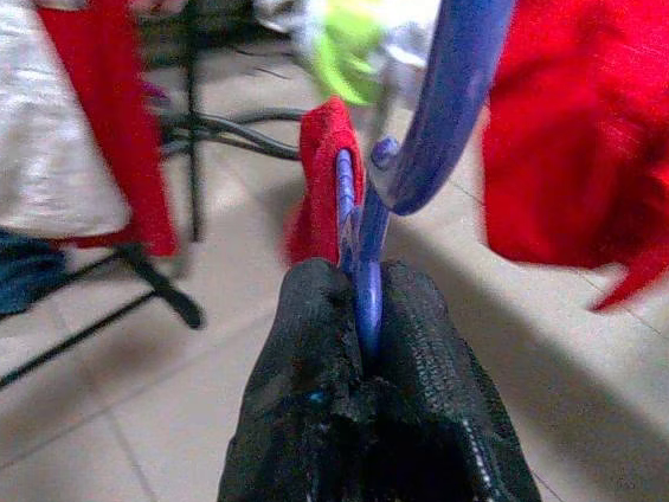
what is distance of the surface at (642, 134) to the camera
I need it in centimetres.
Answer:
Approx. 29.7 centimetres
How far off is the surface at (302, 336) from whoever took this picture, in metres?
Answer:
Approx. 0.066 metres
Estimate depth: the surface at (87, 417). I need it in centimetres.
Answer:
Approx. 79.7 centimetres
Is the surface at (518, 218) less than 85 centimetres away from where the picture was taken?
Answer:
Yes
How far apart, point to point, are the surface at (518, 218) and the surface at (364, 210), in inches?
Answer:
Approx. 13.3 inches
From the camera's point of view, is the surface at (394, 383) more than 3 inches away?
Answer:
No
